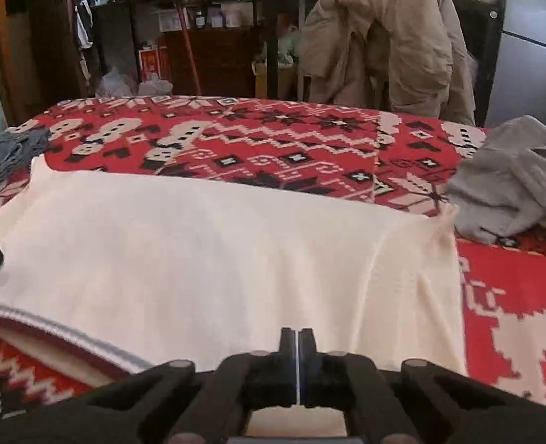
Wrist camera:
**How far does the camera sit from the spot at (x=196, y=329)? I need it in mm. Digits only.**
202

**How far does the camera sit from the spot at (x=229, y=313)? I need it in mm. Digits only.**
210

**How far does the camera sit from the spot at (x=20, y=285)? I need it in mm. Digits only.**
234

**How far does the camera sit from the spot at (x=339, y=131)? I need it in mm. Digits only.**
461

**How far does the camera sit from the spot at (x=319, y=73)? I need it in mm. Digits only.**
1099

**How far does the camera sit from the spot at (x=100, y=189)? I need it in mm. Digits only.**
332

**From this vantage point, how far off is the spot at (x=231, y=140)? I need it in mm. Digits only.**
444

